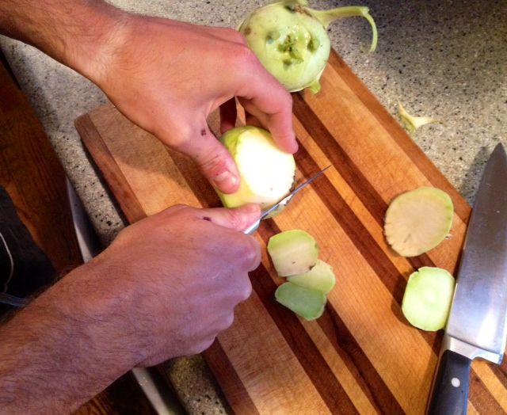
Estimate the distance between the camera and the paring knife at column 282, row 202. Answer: about 54.3 cm
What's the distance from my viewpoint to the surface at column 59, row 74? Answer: about 63.0 cm
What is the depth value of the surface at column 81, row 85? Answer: about 62.5 cm
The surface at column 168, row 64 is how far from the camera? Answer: about 46.7 cm
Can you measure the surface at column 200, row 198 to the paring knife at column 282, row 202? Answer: about 7.0 cm
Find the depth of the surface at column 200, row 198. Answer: about 56.9 cm
